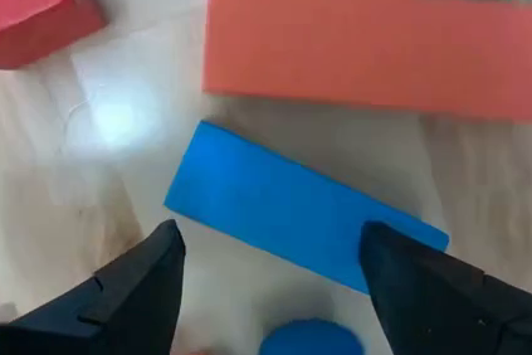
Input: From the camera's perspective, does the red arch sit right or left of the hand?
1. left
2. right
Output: 1
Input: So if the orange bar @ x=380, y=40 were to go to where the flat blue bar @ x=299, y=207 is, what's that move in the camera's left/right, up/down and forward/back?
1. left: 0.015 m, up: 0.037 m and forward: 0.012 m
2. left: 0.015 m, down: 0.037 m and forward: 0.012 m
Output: 2
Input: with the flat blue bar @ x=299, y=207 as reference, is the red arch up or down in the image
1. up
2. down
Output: 1
